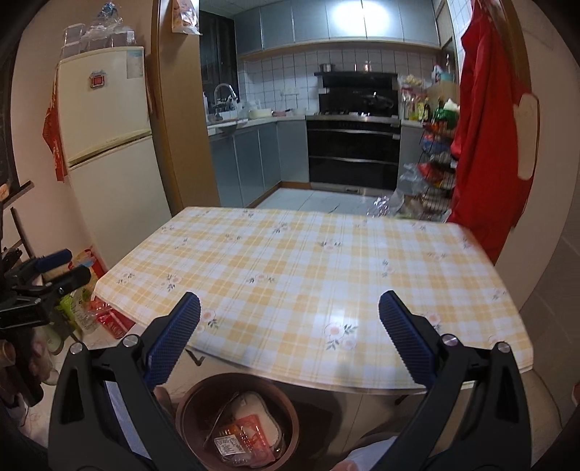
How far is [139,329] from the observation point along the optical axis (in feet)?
2.94

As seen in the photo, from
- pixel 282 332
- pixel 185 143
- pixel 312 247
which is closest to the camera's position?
pixel 282 332

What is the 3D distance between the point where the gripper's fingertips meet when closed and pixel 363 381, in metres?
0.29

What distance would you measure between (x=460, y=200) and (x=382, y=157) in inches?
55.23

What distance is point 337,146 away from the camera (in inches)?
78.52

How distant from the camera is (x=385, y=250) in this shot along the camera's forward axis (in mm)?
581

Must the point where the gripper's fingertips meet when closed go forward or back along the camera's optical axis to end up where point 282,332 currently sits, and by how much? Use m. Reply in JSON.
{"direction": "forward", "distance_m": 0.264}

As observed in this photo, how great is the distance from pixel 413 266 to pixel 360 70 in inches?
94.14

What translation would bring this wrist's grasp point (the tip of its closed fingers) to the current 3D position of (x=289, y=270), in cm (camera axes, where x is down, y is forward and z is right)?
(5.7, 41.9, -0.3)

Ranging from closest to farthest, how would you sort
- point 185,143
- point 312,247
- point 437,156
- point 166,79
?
point 312,247 → point 166,79 → point 185,143 → point 437,156

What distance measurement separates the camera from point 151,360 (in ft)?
0.20

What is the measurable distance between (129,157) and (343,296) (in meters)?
1.04

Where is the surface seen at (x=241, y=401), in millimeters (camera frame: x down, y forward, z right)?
(391, 397, -112)

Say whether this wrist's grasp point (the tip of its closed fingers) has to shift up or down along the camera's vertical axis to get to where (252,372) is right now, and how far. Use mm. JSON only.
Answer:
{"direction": "down", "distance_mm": 206}

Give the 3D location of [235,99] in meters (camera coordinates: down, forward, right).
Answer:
(-1.606, 2.301, -0.672)

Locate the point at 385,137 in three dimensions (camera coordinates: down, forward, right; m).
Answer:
(-0.855, 1.760, 0.860)

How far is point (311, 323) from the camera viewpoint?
40.7 cm

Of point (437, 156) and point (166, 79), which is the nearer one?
point (166, 79)

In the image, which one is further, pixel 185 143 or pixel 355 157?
pixel 355 157

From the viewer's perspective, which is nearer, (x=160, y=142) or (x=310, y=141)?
(x=160, y=142)

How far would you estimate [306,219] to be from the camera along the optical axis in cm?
76.9

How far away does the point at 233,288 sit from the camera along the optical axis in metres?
0.50

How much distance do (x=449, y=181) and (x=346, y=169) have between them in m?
1.08

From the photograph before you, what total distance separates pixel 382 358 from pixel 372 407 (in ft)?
1.64

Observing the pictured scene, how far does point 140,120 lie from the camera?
0.79 meters

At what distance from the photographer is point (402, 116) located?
178.2cm

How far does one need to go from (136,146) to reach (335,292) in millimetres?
1037
